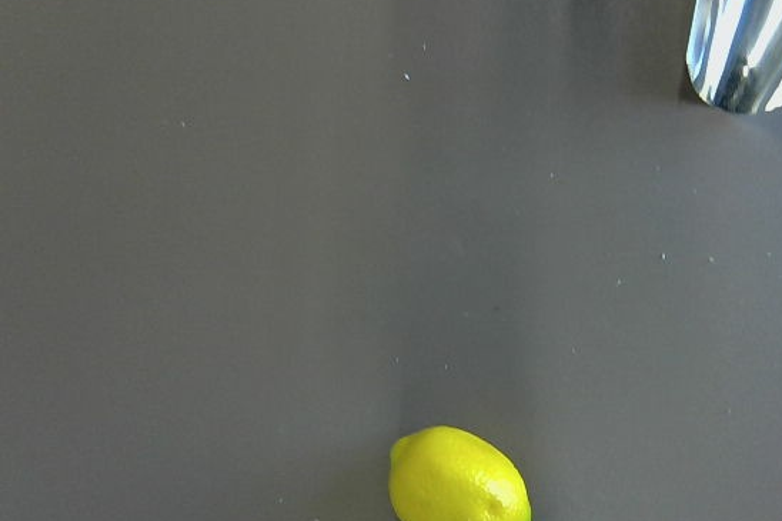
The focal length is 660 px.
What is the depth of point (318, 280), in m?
0.45
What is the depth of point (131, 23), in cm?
48.8
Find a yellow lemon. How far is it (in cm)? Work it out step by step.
Pixel: (458, 493)
Edges: (396, 513), (518, 472)
Size in pixels = sqrt((518 - 396)^2 + (513 - 472)^2) = 129 px
True size ≈ 7.5 cm
Distance = focal length * true size / size in pixels = 660 * 7.5 / 129 = 38.4 cm
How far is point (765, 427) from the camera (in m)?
0.40
